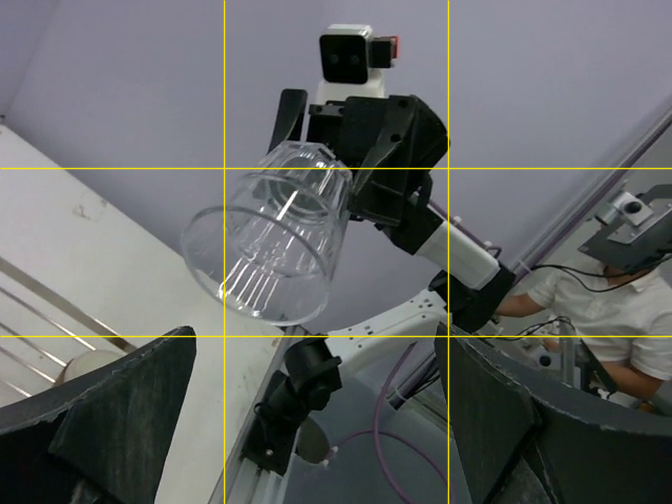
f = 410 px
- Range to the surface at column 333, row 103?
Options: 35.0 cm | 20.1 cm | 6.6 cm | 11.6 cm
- 35.0 cm
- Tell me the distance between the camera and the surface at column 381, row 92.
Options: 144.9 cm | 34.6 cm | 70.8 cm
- 34.6 cm
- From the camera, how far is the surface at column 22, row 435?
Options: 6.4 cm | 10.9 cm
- 6.4 cm
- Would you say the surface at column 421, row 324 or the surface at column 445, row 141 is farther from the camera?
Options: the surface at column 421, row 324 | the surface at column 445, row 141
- the surface at column 421, row 324
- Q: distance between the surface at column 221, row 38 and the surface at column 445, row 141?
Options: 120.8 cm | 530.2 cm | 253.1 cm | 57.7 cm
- 57.7 cm
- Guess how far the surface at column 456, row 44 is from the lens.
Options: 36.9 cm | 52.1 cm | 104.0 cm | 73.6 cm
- 73.6 cm
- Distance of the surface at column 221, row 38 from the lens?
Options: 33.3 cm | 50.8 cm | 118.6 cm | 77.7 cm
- 77.7 cm
